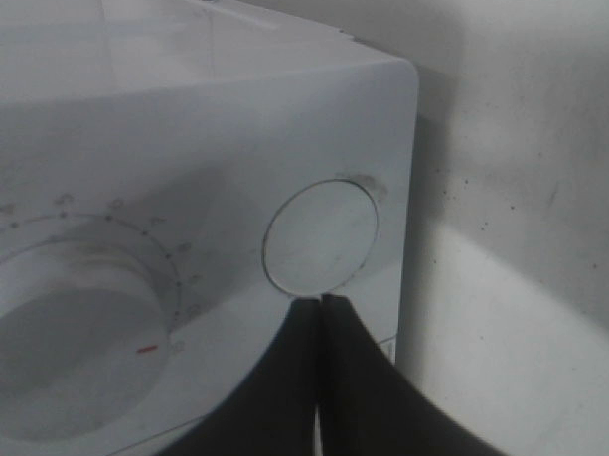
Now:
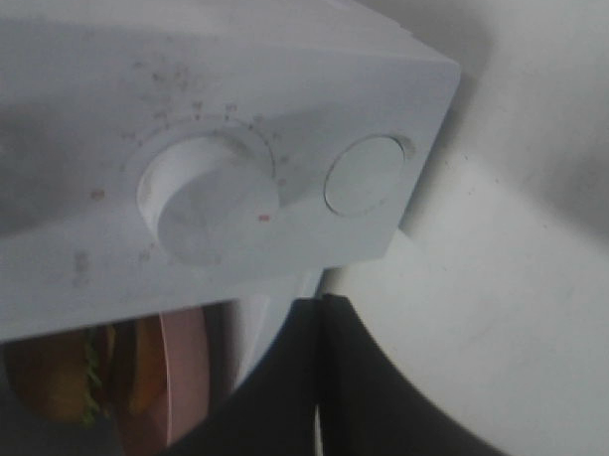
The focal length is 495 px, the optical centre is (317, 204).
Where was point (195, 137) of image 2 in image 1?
[20, 253]
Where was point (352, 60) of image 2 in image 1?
[238, 92]
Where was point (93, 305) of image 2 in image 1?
out of view
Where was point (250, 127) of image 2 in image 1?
[109, 219]
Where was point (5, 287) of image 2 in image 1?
out of view
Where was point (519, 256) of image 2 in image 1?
[570, 312]
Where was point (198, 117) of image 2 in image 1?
[15, 225]
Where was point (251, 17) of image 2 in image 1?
[100, 69]
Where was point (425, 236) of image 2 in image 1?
[444, 293]
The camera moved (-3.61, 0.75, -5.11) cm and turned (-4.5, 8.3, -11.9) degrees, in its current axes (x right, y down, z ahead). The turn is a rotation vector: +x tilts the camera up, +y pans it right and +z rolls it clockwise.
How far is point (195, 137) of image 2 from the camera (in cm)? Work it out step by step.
Match in image 1: (20, 253)
Lens distortion: small
Without the rotation = (20, 253) rotated by (4.5, -8.3, 11.9) degrees = (-87, 140)
Disparity in x = -87 - 195 = -282 px
Pixels from centre = -87 - 317 = -404 px
Depth = (focal length * move right - pixels from centre * move ahead) / disparity = (495 * (-3.61) - (-404) * (-5.11)) / (-282) = (-1786.95 - 2064.44) / (-282) = -3851.39 / (-282) = 13.7 cm
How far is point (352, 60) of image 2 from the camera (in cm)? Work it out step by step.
Match in image 1: (238, 92)
Lens distortion: small
Without the rotation = (238, 92) rotated by (4.5, -8.3, 11.9) degrees = (191, 24)
Disparity in x = 191 - 352 = -161 px
Pixels from centre = 191 - 317 = -126 px
Depth = (focal length * move right - pixels from centre * move ahead) / disparity = (495 * (-3.61) - (-126) * (-5.11)) / (-161) = (-1786.95 - 643.86) / (-161) = -2430.81 / (-161) = 15.1 cm
